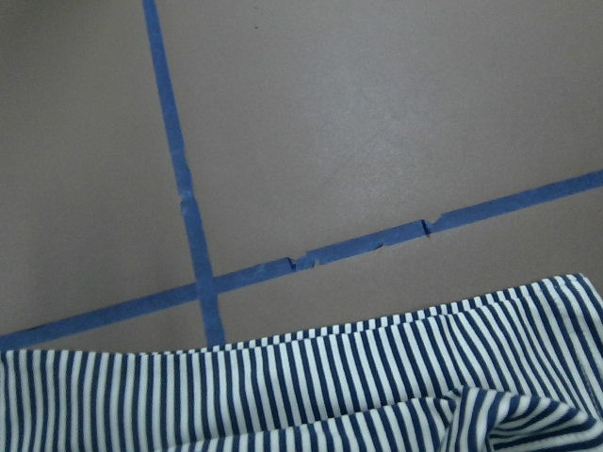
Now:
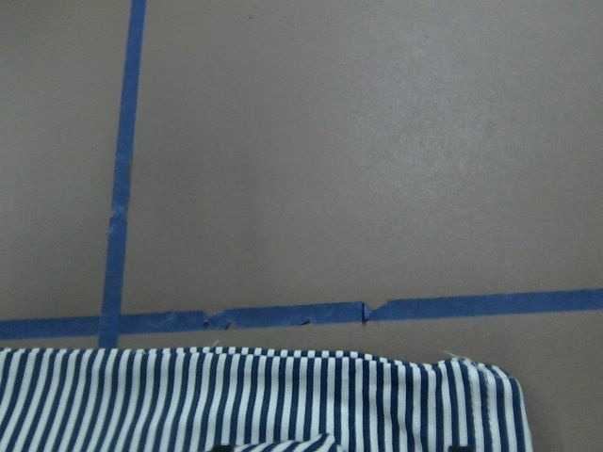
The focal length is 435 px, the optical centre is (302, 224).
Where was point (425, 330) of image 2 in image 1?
[479, 230]
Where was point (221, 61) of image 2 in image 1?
[243, 64]
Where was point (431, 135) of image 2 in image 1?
[434, 87]
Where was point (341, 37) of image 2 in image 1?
[338, 30]
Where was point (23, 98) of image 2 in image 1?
[67, 122]
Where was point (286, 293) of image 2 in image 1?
[356, 227]
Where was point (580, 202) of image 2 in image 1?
[564, 113]
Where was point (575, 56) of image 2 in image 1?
[523, 15]
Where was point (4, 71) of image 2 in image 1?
[42, 104]
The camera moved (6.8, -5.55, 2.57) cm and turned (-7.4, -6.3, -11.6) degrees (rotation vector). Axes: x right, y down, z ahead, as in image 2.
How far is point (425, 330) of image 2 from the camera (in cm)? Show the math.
Match in image 1: (479, 230)
Lens distortion: small
With the camera's turn undone = (479, 230) rotated by (7.4, 6.3, 11.6) degrees = (538, 215)
Parallax in y = 215 - 330 = -115 px
Pixels from centre = 215 - 224 = -9 px
Depth = (focal length * move down - pixels from centre * move ahead) / parallax = (435 * (-5.55) - (-9) * 2.57) / (-115) = (-2414.25 - (-23.13)) / (-115) = -2391.12 / (-115) = 20.8 cm
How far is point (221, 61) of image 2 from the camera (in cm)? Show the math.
Match in image 1: (243, 64)
Lens distortion: small
With the camera's turn undone = (243, 64) rotated by (7.4, 6.3, 11.6) degrees = (330, -6)
Parallax in x = 330 - 221 = 109 px
Pixels from centre = 330 - 302 = 28 px
Depth = (focal length * move right - pixels from centre * move ahead) / parallax = (435 * 6.8 - 28 * 2.57) / 109 = (2958 - 71.96) / 109 = 2886.04 / 109 = 26.5 cm
